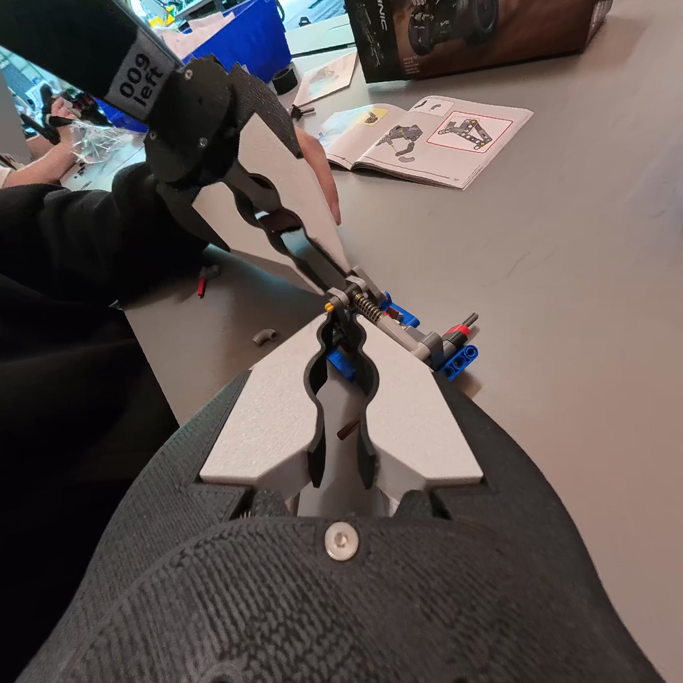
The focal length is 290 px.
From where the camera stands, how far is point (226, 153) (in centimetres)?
17.4

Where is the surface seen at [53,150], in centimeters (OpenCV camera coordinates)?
(-85.0, -56.3, 84.5)

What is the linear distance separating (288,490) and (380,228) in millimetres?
224

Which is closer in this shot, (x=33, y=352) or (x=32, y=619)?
(x=32, y=619)

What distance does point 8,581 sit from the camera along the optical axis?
6.89 inches

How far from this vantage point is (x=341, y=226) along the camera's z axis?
26.6 centimetres

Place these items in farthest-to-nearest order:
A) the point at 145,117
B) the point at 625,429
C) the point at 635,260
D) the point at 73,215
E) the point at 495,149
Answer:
the point at 73,215 → the point at 495,149 → the point at 145,117 → the point at 635,260 → the point at 625,429

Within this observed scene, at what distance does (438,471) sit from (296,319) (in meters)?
0.177

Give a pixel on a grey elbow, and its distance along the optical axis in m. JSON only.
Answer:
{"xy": [264, 336], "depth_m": 0.221}

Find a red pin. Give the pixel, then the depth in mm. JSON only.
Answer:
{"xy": [201, 286], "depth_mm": 293}

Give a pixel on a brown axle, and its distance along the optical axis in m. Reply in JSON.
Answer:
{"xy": [348, 430], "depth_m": 0.160}

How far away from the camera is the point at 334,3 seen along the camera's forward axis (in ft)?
11.768

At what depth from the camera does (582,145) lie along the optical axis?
209mm

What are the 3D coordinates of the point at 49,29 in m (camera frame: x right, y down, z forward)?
(-0.120, -0.128, 0.118)

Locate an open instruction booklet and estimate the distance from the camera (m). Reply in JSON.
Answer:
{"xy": [425, 144], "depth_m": 0.271}

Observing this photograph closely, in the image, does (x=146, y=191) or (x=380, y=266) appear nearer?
(x=380, y=266)

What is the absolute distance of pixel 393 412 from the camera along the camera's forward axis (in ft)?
0.261

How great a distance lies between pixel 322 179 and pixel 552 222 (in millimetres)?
152

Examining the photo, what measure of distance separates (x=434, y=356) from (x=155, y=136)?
8.39 inches

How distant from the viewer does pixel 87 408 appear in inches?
9.42

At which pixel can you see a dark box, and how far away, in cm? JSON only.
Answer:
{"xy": [473, 33], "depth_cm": 29.3}

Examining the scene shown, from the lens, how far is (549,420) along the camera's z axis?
13.3 centimetres
